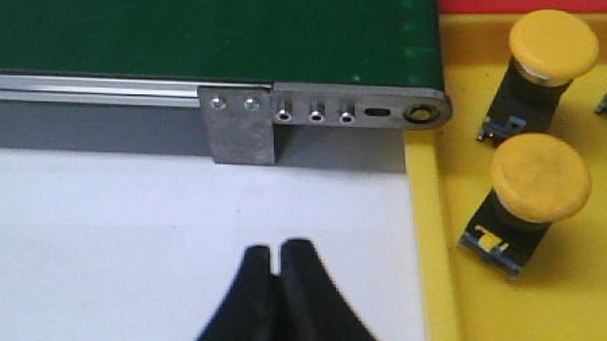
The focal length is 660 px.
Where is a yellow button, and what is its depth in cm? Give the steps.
Location: (540, 177)
Opposite edges: (493, 177), (590, 177)
Span in pixels = 590 - 493 = 97 px
Real span ~ 3.7 cm
Depth = focal length * real span / span in pixels = 660 * 3.7 / 97 = 25.2 cm
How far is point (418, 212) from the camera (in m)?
0.31
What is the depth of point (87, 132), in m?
0.37
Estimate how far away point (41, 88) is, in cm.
30.6
